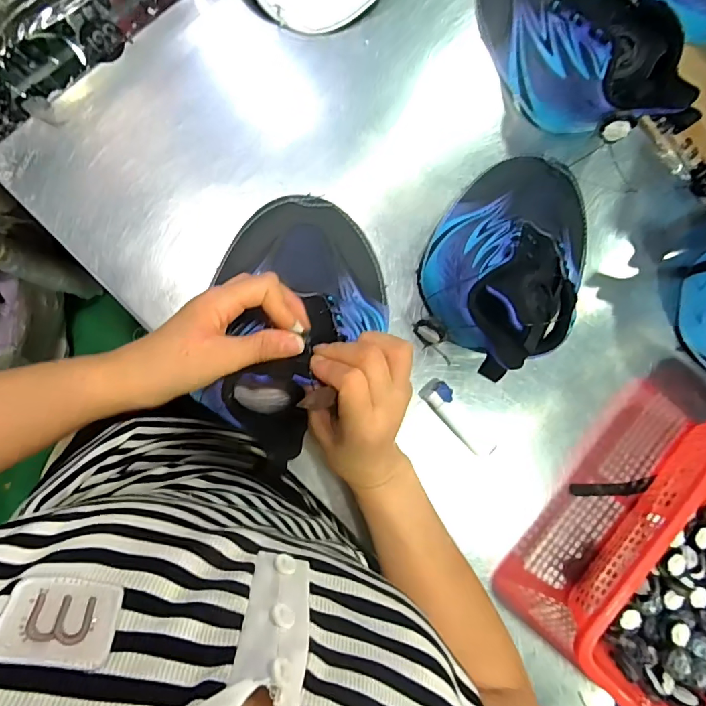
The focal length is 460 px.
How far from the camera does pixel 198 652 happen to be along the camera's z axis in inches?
7.37

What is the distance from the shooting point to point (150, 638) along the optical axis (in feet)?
0.598

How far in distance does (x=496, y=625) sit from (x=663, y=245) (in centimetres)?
39.1

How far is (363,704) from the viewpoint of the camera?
0.207m

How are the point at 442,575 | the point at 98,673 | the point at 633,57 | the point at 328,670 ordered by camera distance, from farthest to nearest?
1. the point at 633,57
2. the point at 442,575
3. the point at 328,670
4. the point at 98,673

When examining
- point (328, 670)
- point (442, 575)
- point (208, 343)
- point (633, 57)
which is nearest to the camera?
point (328, 670)

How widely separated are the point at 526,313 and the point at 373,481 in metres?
0.176

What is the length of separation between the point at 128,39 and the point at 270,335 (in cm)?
29.2

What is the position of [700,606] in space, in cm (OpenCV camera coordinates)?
(33.8, 24.9, 49.5)

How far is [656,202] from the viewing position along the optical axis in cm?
49.4

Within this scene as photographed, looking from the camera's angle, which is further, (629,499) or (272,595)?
(629,499)

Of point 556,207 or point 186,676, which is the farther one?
point 556,207

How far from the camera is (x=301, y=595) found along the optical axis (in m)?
0.230

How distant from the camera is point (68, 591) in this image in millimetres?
177

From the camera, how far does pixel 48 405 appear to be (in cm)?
27.4

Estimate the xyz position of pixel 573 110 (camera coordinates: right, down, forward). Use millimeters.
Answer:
(199, -223, 437)

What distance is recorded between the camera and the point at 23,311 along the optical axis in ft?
2.335

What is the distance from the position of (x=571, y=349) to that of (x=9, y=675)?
462mm

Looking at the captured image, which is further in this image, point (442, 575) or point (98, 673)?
point (442, 575)

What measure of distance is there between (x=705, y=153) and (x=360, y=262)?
0.380 m

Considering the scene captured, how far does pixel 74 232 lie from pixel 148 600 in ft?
0.993

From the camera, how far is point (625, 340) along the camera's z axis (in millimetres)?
487

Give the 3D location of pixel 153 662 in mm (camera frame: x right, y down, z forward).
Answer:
(-78, 120, 178)
